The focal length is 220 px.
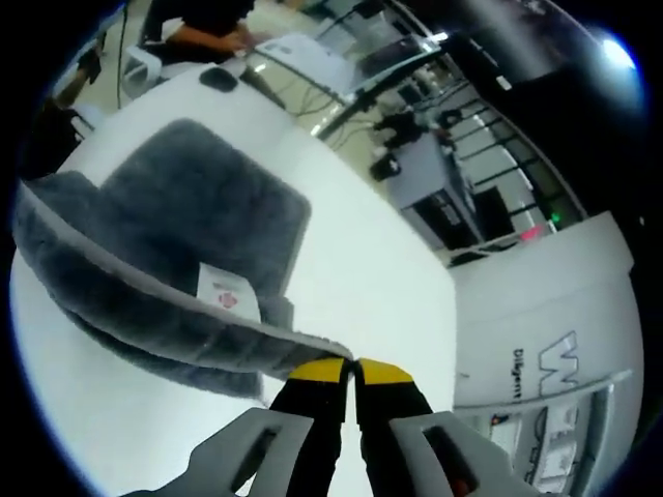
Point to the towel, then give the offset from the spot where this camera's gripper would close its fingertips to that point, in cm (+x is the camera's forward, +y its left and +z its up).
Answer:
[198,223], offset (12.1, 21.1, 10.3)

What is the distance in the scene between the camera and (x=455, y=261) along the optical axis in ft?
9.190

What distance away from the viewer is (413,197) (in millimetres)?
2164

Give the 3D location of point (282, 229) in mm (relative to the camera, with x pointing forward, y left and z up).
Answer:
(348, 103, 47)

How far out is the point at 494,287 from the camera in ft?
7.380

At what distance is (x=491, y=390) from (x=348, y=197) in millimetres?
2581

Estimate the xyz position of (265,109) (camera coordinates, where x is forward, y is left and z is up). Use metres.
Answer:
(0.398, 0.184, 0.345)

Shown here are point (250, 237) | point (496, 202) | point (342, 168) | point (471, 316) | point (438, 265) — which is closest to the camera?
point (250, 237)

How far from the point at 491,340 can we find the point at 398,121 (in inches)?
125.91

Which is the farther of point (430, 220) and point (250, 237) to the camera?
point (430, 220)

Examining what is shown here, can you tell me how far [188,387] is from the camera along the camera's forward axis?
17.4cm

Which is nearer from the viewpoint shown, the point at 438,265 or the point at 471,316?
the point at 438,265

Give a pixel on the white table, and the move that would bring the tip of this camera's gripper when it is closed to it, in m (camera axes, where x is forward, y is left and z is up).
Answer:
[363,268], offset (0.341, -0.027, 0.033)

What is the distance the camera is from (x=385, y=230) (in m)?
0.588

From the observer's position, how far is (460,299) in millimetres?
2530

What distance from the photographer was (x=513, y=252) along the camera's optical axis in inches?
86.72

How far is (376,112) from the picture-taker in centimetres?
322.6

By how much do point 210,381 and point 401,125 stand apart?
343.1 centimetres

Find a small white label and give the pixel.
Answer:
(226, 291)

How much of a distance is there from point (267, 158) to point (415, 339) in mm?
555
